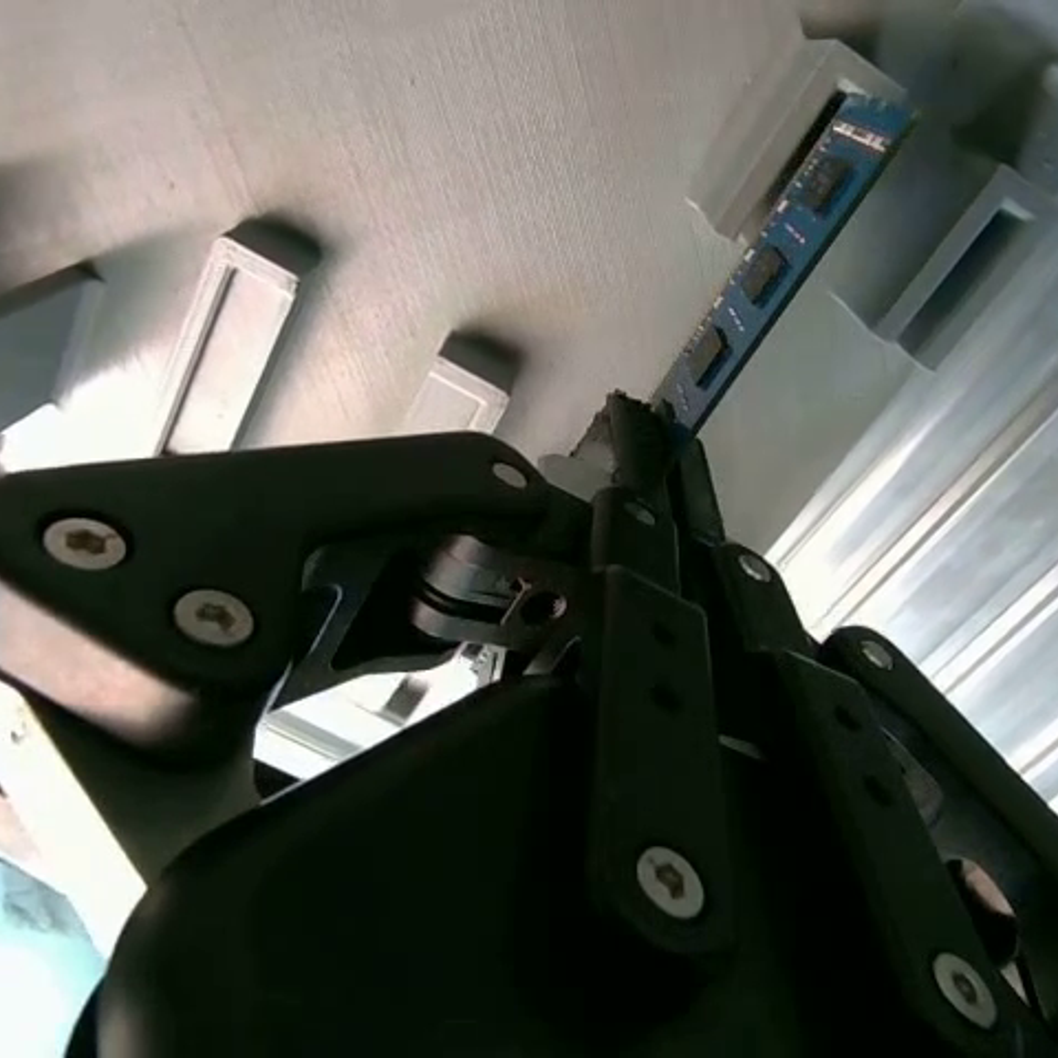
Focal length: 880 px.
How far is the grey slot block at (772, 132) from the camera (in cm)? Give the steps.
True span ≈ 4.0 cm
Edge pixels: (692, 203), (859, 56)
Apparent span = √((859 − 692)² + (203 − 56)²) = 222 px
Distance = focal length × true span / apparent span = 880 × 4.0 / 222 = 15.9 cm
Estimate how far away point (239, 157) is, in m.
0.171
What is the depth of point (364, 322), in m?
0.186
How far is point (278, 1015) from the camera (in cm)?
5.2
